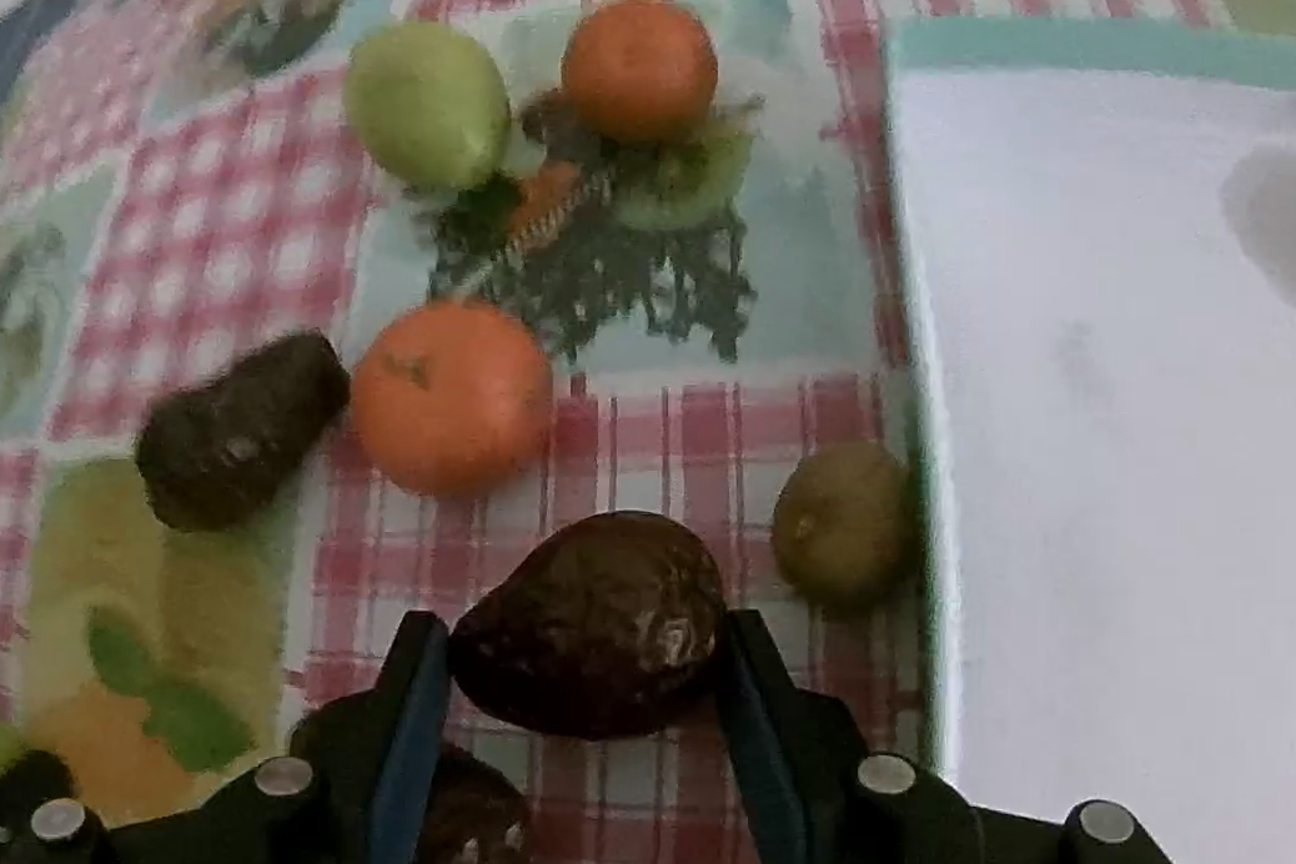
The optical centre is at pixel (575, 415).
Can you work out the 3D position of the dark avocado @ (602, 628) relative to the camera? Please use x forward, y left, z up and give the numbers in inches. (3.8, -0.1, -1.0)
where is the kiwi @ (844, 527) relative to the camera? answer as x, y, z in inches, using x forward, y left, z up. (4.5, -1.7, -0.6)
